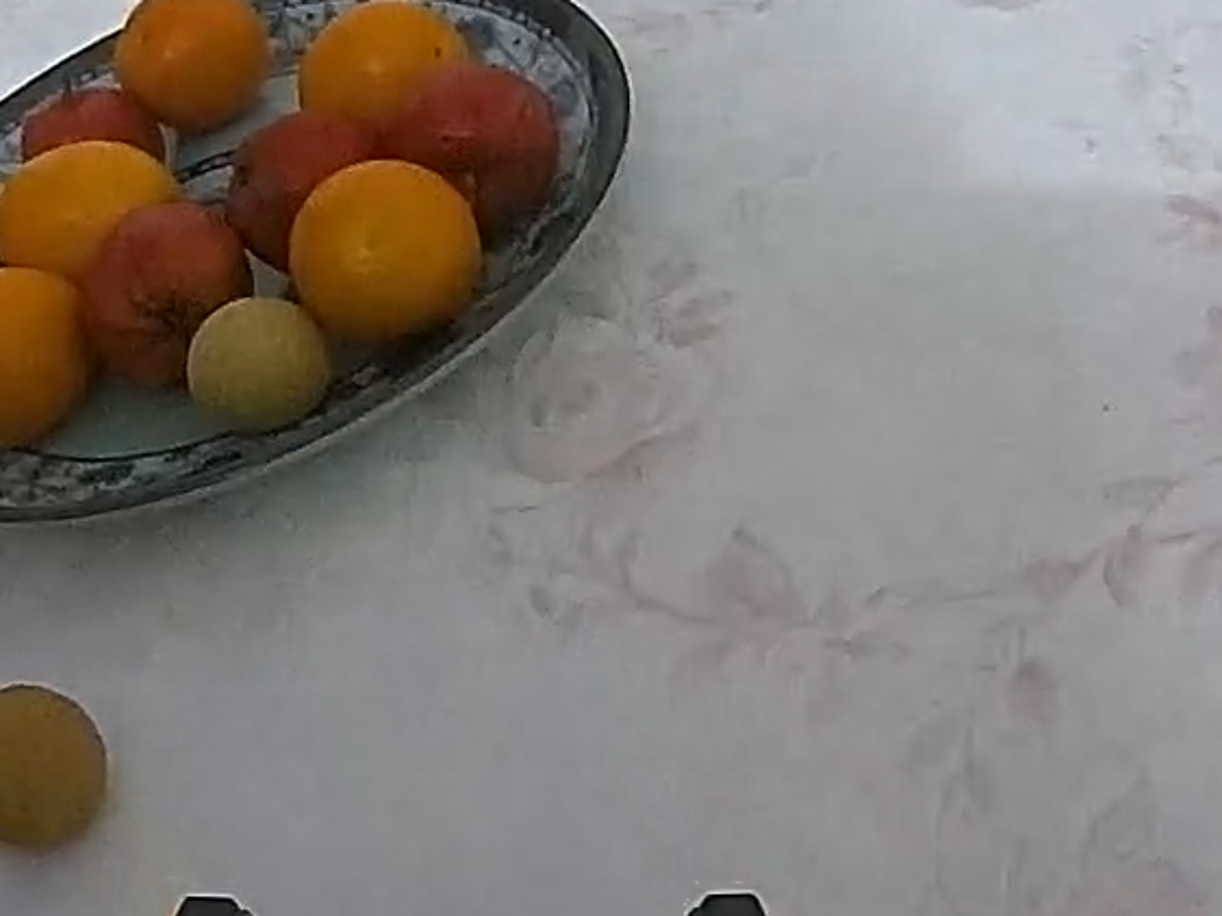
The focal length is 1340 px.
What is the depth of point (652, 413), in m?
0.214
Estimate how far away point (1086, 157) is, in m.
0.225
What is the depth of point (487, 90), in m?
0.225
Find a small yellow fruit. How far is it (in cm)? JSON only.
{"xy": [22, 754], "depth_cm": 18.3}
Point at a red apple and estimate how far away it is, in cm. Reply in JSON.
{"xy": [168, 263], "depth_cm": 22.0}
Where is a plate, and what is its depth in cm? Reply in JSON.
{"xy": [131, 450], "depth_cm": 23.0}
